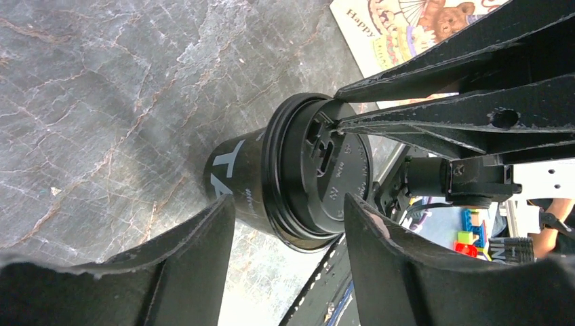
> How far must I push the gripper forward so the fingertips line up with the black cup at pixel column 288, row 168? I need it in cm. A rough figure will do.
1
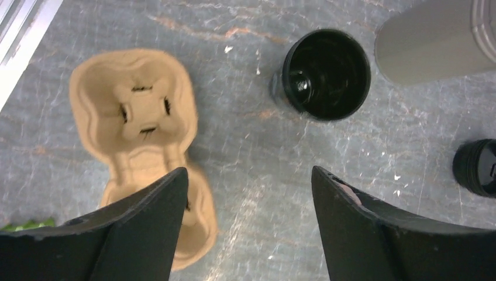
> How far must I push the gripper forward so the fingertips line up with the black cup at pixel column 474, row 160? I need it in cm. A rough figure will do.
13
